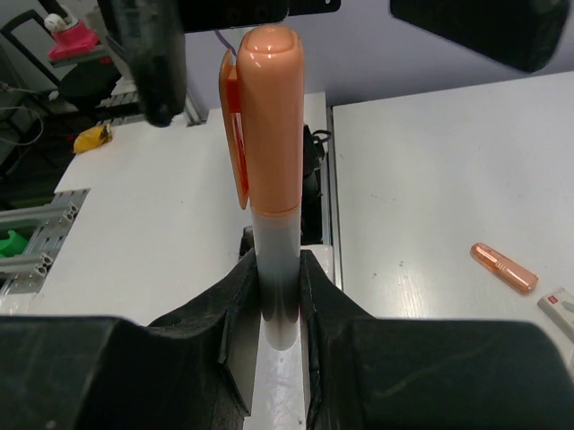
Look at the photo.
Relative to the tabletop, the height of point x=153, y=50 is 16.9 inches.
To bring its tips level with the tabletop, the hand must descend 12.9 inches.
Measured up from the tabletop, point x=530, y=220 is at 0.0 inches.
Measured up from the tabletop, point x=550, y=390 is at 16.3 inches.
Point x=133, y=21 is 17.1 inches above the tabletop.
